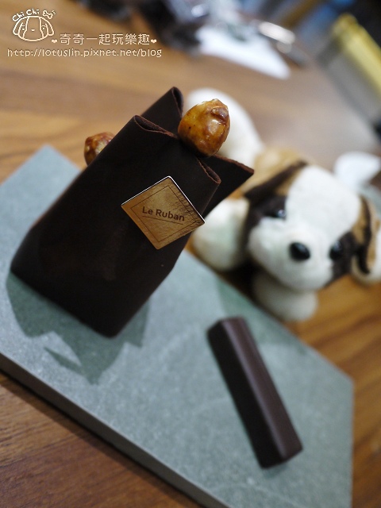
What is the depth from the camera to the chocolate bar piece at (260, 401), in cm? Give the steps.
Edge pixels: (223, 319), (283, 462)
True size parallel to the image plane ≈ 7.8 cm
Size in the image = √((283 − 223)² + (462 − 319)²) = 155 px
Focal length ≈ 410 px
Distance = focal length × true size / size in the image = 410 × 7.8 / 155 = 20.6 cm
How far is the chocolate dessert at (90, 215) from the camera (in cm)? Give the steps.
Edge pixels: (179, 90), (17, 277)
True size parallel to the image plane ≈ 9.9 cm
Size in the image = √((179 − 17)² + (277 − 90)²) = 247 px
Distance = focal length × true size / size in the image = 410 × 9.9 / 247 = 16.4 cm
